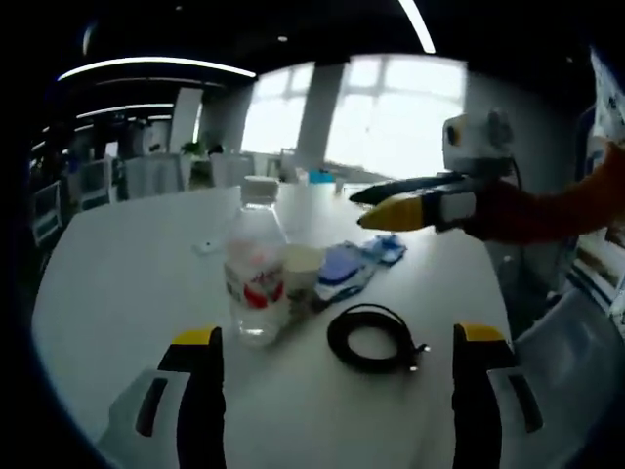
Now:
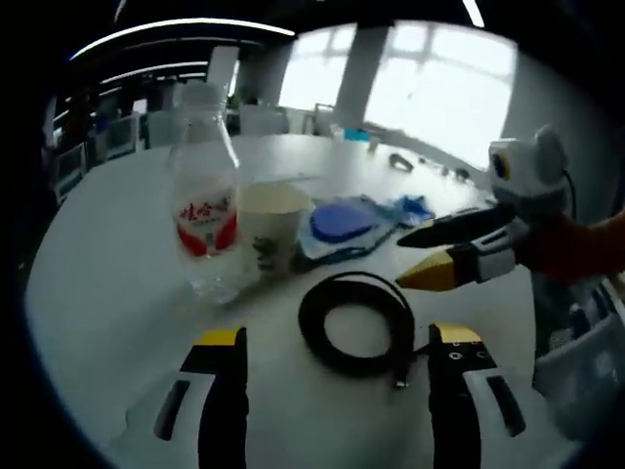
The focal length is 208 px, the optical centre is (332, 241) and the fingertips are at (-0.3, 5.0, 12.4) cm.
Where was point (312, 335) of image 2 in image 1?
[343, 352]
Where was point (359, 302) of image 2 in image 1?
[369, 325]
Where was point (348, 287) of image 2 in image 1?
[358, 316]
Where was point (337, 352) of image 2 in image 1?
[364, 358]
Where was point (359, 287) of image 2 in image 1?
[366, 315]
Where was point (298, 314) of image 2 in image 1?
[327, 340]
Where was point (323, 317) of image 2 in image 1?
[346, 338]
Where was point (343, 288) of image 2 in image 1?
[354, 317]
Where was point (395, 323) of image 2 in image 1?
[397, 335]
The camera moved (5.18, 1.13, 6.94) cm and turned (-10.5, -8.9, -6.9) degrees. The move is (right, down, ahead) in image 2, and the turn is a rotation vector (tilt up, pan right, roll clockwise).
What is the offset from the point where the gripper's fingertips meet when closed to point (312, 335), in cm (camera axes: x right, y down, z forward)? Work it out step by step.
Same point in image 1: (343, 352)
Lens distortion: small
Corrected for the turn = (343, 352) rotated by (10.5, 8.9, 6.9) degrees = (363, 311)
Parallax in x = 363 - 312 = 51 px
Pixels from centre = 363 - 332 = 31 px
Depth = (focal length × move right - pixels from centre × move ahead) / parallax = (208 × 5.18 - 31 × 6.94) / 51 = (1077.44 - 215.14) / 51 = 862.3 / 51 = 16.9 cm
Right of the camera ≈ -1.8 cm
Down from the camera ≈ 8.4 cm
Offset = (right, down, depth) - fingertips = (-1.8, 8.4, 16.9) - (-0.3, 5.0, 12.4) = (-1.5, 3.4, 4.5) cm
Between the fingers? no
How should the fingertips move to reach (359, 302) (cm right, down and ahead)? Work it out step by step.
Same point in image 1: (369, 325)
Lens distortion: small
Corrected for the turn = (369, 325) rotated by (10.5, 8.9, 6.9) degrees = (392, 291)
Parallax in x = 392 - 359 = 33 px
Pixels from centre = 392 - 332 = 60 px
Depth = (focal length × move right - pixels from centre × move ahead) / parallax = (208 × 5.18 - 60 × 6.94) / 33 = (1077.44 - 416.4) / 33 = 661.04 / 33 = 20.0 cm
Right of the camera ≈ 2.7 cm
Down from the camera ≈ 6.1 cm
Offset = (right, down, depth) - fingertips = (2.7, 6.1, 20.0) - (-0.3, 5.0, 12.4) = (3.0, 1.1, 7.6) cm
Between the fingers? no
